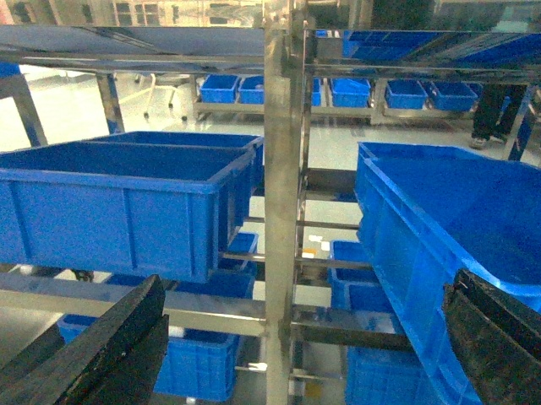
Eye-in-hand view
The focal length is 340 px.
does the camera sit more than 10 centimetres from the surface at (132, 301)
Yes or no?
no
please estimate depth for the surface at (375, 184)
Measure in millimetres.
615 millimetres
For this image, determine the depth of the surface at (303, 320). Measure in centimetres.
50.3 centimetres
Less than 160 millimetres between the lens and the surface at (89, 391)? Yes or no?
yes
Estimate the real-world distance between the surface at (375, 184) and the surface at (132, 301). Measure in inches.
22.6 inches
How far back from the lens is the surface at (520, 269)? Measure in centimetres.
62.3 centimetres
